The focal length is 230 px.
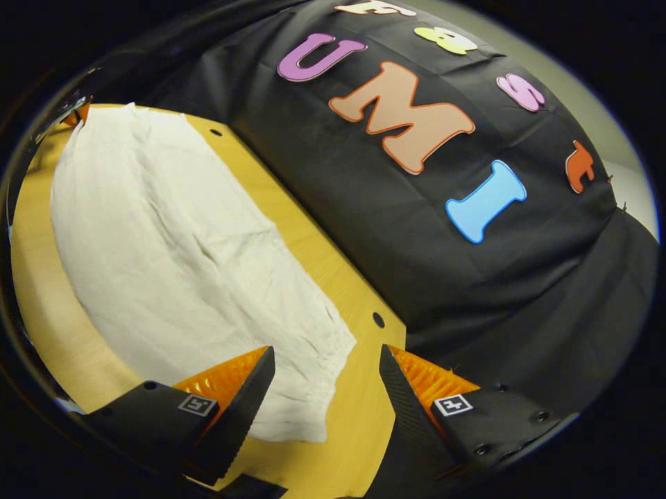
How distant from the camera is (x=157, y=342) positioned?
0.14 m

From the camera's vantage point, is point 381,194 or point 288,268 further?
point 381,194

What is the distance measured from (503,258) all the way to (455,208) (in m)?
0.27

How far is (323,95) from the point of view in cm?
53.9

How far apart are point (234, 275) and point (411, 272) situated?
1.765ft

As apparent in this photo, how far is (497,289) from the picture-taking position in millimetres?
620

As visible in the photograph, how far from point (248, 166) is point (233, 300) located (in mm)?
539

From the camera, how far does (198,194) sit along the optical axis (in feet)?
1.08

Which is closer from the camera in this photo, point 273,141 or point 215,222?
point 215,222

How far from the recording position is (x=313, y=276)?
485 millimetres

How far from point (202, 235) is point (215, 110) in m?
0.82

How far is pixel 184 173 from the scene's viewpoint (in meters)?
0.33

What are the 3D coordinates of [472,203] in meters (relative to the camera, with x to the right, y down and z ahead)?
(0.415, -0.158, 0.554)

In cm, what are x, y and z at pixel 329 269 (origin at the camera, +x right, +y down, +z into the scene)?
(-1.0, 5.8, 56.9)

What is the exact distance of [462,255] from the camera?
23.77 inches

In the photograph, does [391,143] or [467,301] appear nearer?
[391,143]

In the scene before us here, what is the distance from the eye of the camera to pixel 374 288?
0.73 metres
